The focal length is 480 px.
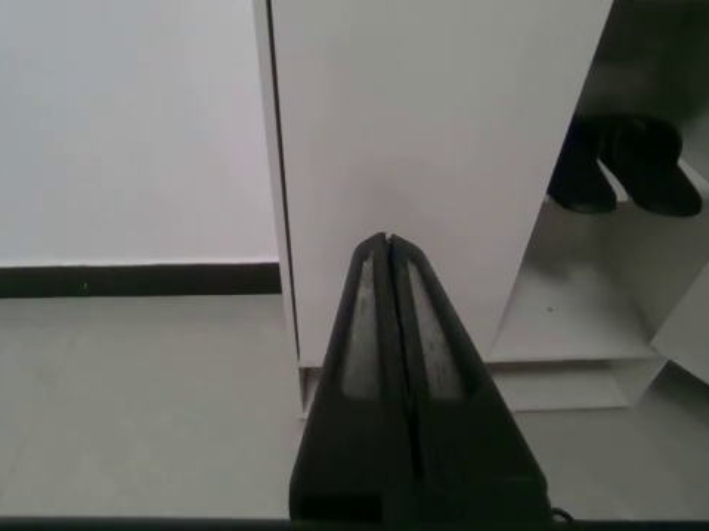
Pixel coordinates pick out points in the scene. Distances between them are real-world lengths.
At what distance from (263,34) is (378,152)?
0.146 meters

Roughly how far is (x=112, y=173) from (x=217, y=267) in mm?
248

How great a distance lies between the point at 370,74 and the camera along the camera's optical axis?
16.24 inches

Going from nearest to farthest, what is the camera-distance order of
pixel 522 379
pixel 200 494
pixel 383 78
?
pixel 383 78, pixel 200 494, pixel 522 379

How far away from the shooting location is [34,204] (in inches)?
32.44

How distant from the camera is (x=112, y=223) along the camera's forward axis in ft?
2.819

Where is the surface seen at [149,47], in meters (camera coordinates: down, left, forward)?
(-0.309, 0.290, 0.675)

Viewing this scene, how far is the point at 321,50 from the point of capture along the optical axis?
0.395 metres

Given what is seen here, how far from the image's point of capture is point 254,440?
769 millimetres

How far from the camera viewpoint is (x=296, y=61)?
0.399 meters

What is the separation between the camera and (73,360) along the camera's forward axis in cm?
86.2

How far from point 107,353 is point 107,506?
11.69 inches

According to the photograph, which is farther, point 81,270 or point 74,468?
point 81,270

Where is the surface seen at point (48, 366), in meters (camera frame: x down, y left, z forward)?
(0.183, 0.556, 0.854)

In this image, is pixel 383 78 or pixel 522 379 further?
pixel 522 379

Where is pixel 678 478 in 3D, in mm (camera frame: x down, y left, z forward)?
(338, -513, 756)

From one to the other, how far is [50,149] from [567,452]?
0.973 m

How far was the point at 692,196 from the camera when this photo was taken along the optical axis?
0.588m

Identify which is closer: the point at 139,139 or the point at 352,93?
the point at 352,93

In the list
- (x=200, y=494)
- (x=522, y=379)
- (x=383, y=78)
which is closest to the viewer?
(x=383, y=78)

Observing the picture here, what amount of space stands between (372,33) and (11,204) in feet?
2.473

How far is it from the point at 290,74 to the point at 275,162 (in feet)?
0.269

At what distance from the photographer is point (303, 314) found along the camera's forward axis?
59.8 cm
